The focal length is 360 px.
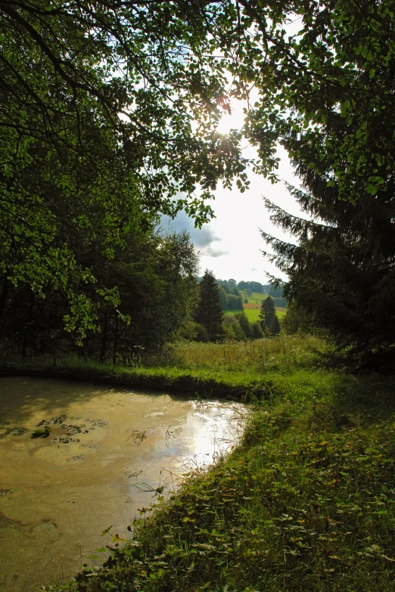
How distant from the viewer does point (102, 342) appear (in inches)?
473

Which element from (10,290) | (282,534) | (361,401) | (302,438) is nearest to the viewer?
(282,534)

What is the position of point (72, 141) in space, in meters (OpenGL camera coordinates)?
(-1.49, 1.84, -4.30)

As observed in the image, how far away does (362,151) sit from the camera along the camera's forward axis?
10.4 feet

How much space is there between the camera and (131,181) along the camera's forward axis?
441 centimetres

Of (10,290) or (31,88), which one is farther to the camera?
(10,290)

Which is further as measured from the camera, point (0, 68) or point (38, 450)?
point (0, 68)

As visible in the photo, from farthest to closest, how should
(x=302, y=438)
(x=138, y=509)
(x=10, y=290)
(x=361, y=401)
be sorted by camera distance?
(x=10, y=290) → (x=361, y=401) → (x=302, y=438) → (x=138, y=509)

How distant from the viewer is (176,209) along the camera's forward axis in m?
4.46

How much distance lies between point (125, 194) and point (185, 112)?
52.4 inches

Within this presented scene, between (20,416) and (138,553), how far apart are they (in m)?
4.30

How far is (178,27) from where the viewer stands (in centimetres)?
329

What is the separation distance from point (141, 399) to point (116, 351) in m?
6.02

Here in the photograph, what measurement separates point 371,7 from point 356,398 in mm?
4934

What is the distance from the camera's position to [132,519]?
312 cm

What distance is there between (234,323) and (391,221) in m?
51.1

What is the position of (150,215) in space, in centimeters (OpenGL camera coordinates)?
(-59, 101, -453)

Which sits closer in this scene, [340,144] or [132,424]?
[340,144]

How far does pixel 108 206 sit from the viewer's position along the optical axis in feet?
16.1

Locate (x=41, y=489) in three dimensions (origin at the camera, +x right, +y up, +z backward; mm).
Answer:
(-1559, -1942, -3629)

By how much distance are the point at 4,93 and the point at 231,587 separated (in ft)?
20.3

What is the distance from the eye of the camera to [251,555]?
227cm

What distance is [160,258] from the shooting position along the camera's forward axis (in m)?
13.9
